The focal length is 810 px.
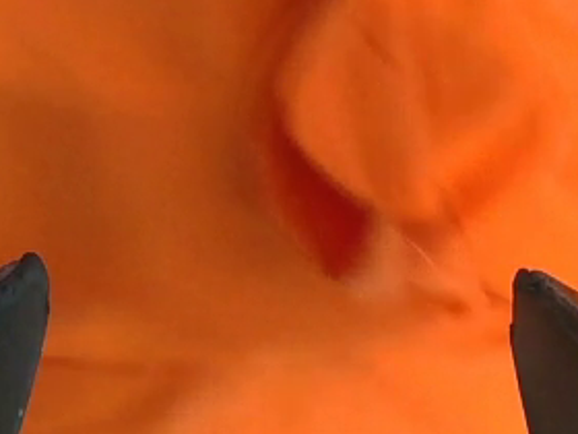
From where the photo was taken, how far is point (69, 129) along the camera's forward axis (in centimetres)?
17.7

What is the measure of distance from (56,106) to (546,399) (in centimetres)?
11.5

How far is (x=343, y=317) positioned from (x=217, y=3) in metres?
0.09

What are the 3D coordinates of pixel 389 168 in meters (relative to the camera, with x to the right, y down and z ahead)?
(0.026, -0.012, 0.205)

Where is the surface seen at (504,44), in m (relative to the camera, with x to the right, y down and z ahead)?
(0.056, -0.045, 0.207)

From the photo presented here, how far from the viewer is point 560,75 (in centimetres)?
22.0

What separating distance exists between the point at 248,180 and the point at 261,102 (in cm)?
2.0

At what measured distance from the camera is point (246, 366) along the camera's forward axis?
223 millimetres

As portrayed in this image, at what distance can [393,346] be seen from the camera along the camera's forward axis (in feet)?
0.78

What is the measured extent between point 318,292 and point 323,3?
3.00 inches

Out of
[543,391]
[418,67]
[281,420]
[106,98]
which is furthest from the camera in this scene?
[281,420]

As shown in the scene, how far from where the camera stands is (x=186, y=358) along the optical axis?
21.3 cm

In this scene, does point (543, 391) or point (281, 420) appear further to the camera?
point (281, 420)

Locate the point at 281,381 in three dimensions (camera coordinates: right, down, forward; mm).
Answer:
(-2, 46, 229)

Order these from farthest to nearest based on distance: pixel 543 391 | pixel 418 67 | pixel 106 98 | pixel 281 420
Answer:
1. pixel 281 420
2. pixel 418 67
3. pixel 106 98
4. pixel 543 391

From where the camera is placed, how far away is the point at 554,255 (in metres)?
0.25

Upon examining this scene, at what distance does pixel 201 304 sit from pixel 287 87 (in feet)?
0.20

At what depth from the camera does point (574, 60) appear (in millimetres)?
220

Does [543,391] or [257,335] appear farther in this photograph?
[257,335]

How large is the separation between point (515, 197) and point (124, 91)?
11.7 centimetres

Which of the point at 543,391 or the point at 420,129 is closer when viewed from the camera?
the point at 543,391

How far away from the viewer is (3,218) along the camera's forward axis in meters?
0.18

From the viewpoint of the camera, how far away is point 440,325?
0.24 metres
